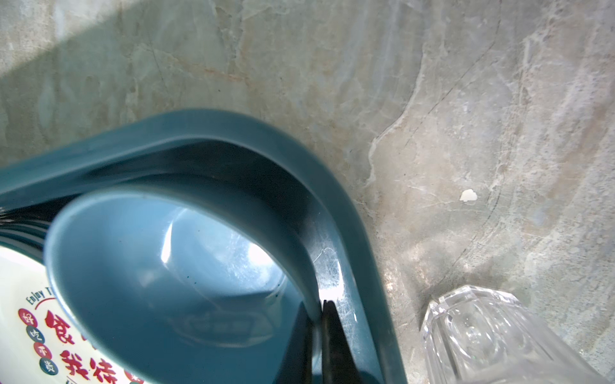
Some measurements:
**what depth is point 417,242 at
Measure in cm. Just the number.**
13.5

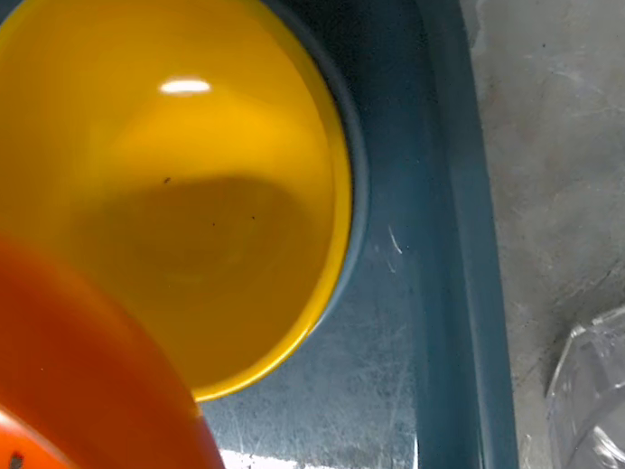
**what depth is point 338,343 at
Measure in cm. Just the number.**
22.3

